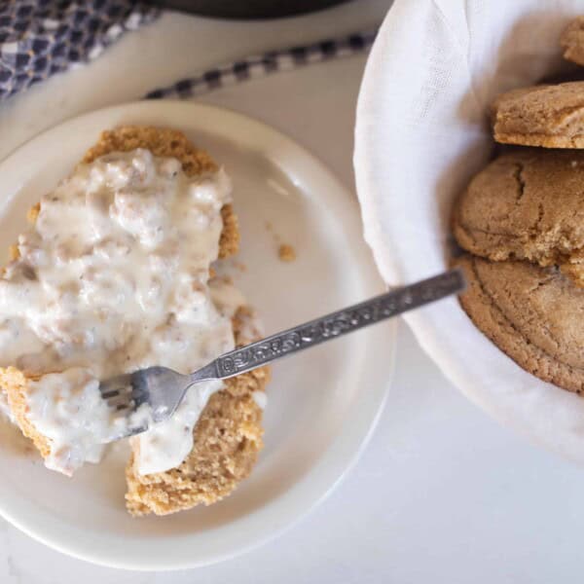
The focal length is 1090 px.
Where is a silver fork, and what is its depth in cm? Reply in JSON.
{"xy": [260, 353], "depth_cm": 46.1}
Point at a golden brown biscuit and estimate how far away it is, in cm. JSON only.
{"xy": [209, 450], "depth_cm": 51.9}
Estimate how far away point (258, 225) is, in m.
0.54
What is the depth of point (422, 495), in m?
0.55
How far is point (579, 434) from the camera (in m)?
0.45
